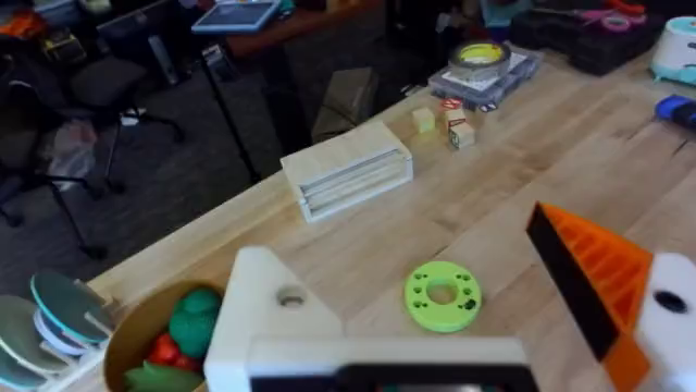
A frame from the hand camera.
Ranking the spot at pixel [500, 186] and the spot at pixel [470, 56] by depth, the farther comes out as the spot at pixel [470, 56].
Depth-wise, of the spot at pixel [183, 144] and the spot at pixel [458, 155], the nearer is the spot at pixel [458, 155].
From the viewpoint of this photo, the spot at pixel [320, 71] is 276.4 cm away.
The distance between the lens and the spot at pixel [601, 84] is 72.4 cm.
As the crow flies, the spot at pixel [500, 186] to the spot at pixel [183, 144] is 225.7 cm.
From the lens, the spot at pixel [623, 87] is about 70.7 cm away.
